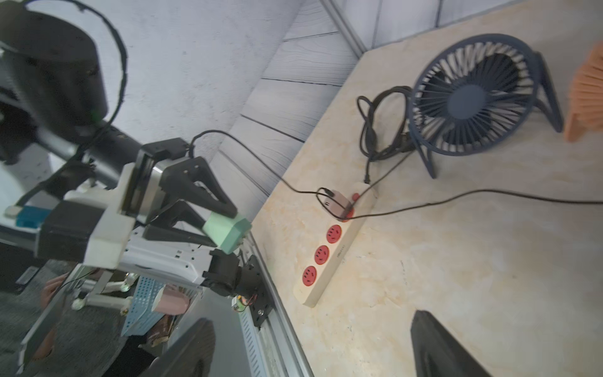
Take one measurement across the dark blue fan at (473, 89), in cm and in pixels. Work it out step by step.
Physical span ≈ 12.5 cm
Edges: (457, 43), (494, 144)
Span in the image = √((494 − 457)² + (144 − 43)²) = 108 px
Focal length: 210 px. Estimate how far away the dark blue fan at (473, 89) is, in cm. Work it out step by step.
Depth = focal length × physical span / span in the image = 210 × 12.5 / 108 = 24.3 cm
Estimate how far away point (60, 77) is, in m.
0.17
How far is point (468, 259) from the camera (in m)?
0.26
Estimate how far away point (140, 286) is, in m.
0.73
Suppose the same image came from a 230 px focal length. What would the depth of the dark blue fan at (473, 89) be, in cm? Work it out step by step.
Depth = focal length × physical span / span in the image = 230 × 12.5 / 108 = 26.6 cm
